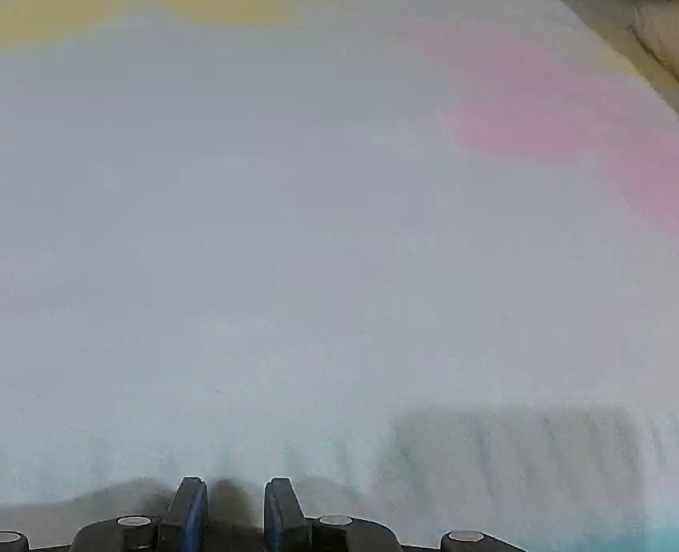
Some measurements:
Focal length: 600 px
Input: What distance is point (648, 324) from the camera at?
Output: Approximately 0.259 metres.
Input: Quick check: how far is point (248, 417) from point (228, 161)?
Output: I get 0.112 metres.
Input: Which is closest to the camera between point (228, 161) and point (42, 291)?
Output: Closer: point (42, 291)
Input: I'm trying to tell which is farther from the camera, point (570, 396) or point (50, 461).
Output: point (570, 396)
